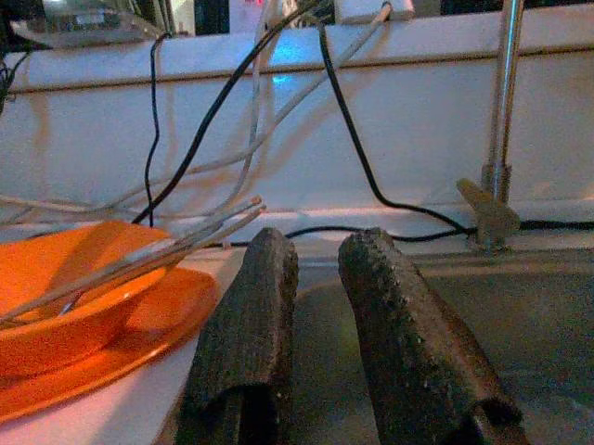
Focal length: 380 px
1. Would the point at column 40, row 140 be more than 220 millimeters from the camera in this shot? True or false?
true
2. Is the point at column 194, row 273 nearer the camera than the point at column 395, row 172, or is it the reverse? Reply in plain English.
Closer: the point at column 194, row 273
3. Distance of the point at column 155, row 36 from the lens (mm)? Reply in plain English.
Its depth is about 394 millimeters.
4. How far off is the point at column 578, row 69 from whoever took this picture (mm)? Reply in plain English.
Depth: 385 millimeters.
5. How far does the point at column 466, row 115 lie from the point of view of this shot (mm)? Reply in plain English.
Somewhere near 395 millimeters.
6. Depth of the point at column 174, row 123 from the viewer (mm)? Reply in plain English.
About 414 millimeters from the camera.
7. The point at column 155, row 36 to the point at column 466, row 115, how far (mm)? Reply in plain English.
I get 342 millimeters.
